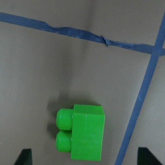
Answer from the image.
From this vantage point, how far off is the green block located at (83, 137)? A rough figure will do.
The depth is 204 mm.
